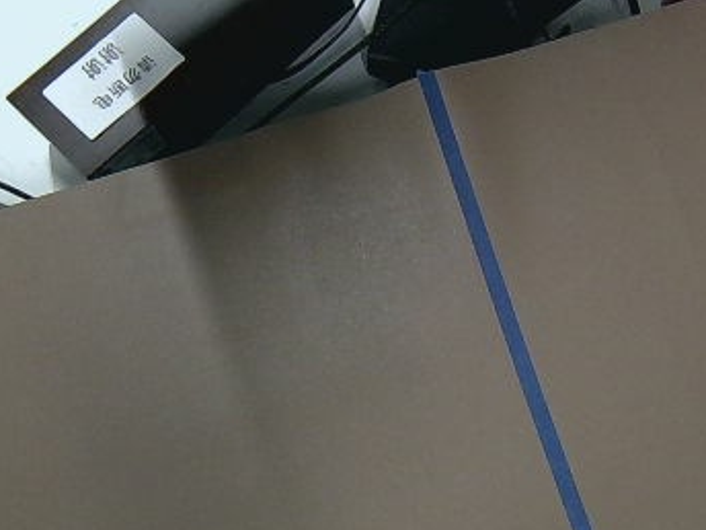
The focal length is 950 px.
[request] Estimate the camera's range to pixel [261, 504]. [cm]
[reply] 51.2 cm
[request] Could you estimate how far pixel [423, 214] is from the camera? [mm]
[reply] 551 mm
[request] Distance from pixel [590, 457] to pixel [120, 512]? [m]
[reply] 0.256 m
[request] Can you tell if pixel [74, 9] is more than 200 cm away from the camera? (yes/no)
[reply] No
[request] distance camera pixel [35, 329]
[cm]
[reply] 55.3 cm
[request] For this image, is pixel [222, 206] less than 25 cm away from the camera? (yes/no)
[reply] No
